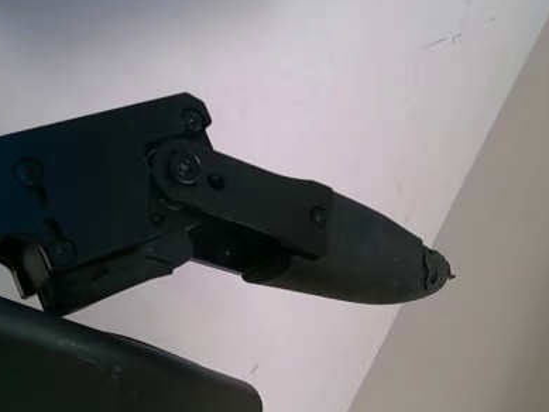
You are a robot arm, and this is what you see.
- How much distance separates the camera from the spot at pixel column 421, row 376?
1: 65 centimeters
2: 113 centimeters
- 1
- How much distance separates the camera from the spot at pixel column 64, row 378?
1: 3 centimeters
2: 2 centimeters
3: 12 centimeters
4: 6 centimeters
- 4
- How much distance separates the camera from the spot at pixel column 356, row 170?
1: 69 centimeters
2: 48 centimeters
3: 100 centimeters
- 2
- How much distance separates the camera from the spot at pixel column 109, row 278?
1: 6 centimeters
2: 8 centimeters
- 2
